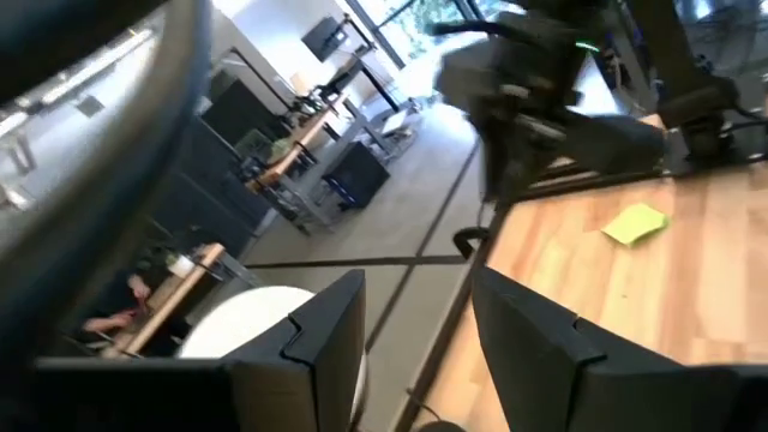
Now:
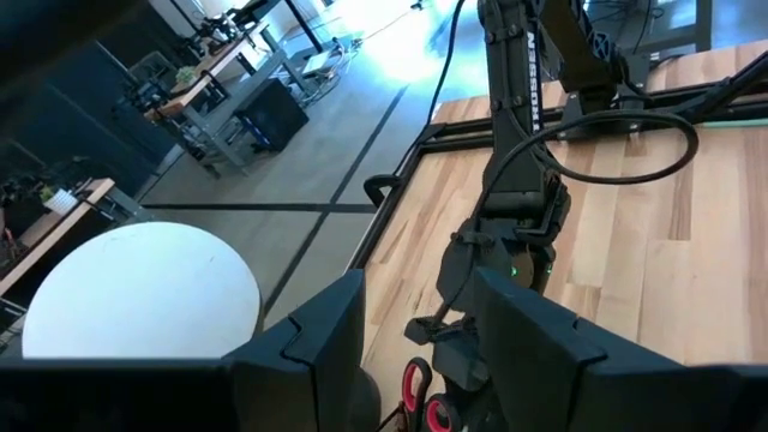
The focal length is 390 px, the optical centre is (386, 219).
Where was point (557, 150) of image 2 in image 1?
[662, 189]
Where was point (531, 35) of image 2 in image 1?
moved
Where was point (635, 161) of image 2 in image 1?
[763, 194]
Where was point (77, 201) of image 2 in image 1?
[194, 264]
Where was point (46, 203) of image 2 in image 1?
[170, 268]
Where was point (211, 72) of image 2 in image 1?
[302, 142]
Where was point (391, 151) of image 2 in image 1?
[474, 202]
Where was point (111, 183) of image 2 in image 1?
[220, 247]
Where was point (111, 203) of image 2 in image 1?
[219, 265]
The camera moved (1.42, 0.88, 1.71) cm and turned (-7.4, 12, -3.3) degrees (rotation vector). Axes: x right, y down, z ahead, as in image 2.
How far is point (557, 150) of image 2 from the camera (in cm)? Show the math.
Match in image 1: (662, 189)
Lens distortion: small
With the camera's turn undone = (662, 189) rotated by (7.4, -12, 3.3) degrees = (559, 156)
Parallax in y = 156 - 150 = 6 px, too small to triangulate
Estimated depth ≈ 68.8 cm
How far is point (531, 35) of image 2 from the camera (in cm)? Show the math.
Match in image 1: it moved, so can't triangulate
Estimated depth ≈ 34.8 cm
